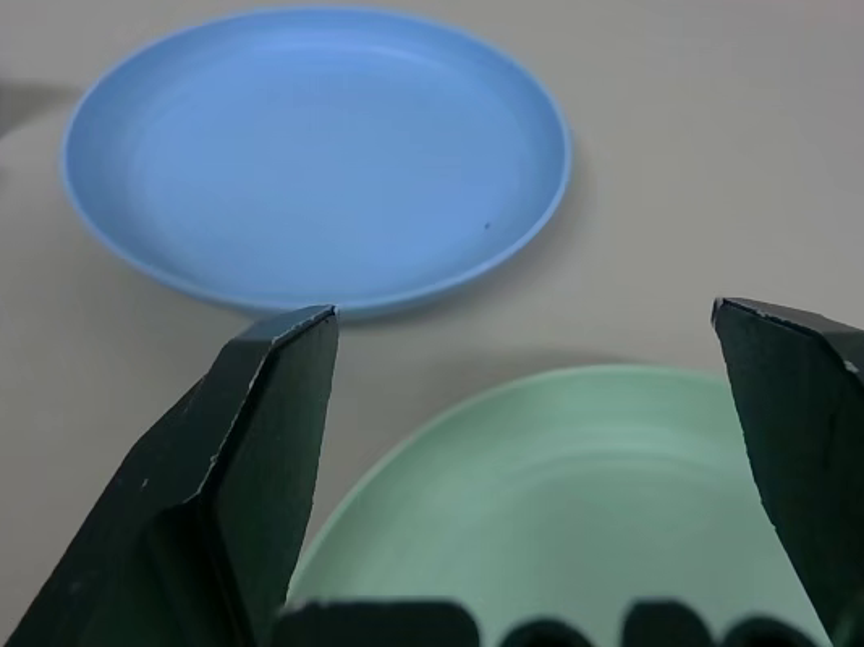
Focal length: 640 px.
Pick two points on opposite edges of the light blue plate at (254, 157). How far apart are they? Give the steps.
Real size ≈ 17.8 cm
Opposite edges: (63, 148), (568, 173)
Size in pixels = √((568 - 63)² + (173 - 148)²) = 506 px
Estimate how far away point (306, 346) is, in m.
0.086
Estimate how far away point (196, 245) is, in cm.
21.7
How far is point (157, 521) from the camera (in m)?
0.058
